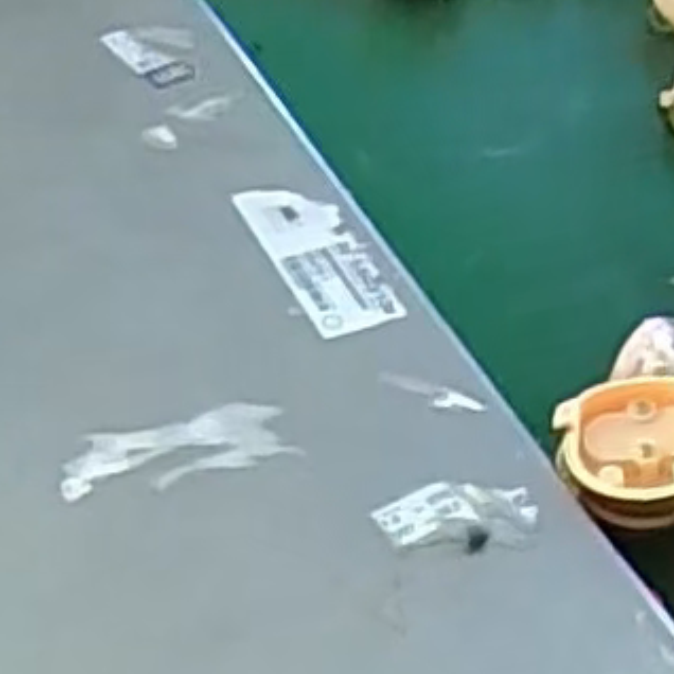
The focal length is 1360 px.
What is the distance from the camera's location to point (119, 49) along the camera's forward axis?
552 mm

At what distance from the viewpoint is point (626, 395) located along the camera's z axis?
1.399 feet

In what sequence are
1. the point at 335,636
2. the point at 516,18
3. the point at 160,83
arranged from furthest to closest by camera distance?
the point at 516,18
the point at 160,83
the point at 335,636

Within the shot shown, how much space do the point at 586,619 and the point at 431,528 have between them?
51 mm

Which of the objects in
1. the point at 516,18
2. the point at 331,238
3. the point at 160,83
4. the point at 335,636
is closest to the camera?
the point at 335,636

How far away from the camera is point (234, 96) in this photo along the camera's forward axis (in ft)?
1.77

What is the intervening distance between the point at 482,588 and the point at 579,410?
75mm

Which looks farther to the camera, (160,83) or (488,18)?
(488,18)

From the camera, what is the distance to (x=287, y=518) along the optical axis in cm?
39.4

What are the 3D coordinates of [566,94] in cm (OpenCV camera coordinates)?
(10.1, -10.7, 60.0)

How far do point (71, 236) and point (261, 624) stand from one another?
0.18 meters

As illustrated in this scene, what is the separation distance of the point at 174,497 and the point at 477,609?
9.3 cm

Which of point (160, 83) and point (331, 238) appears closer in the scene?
point (331, 238)

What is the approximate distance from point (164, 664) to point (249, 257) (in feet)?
0.53

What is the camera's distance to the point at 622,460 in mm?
415

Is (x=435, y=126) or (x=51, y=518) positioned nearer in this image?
(x=51, y=518)

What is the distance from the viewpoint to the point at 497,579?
38.3 cm

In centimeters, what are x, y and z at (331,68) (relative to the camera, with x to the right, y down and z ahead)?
(-0.2, -12.3, 62.7)

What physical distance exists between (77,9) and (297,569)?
0.964 ft

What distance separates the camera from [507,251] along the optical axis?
0.54 m

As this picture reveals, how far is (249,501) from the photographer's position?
1.307 ft

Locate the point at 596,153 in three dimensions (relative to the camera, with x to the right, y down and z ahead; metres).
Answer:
(0.109, -0.077, 0.575)

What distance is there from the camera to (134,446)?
41.0 cm
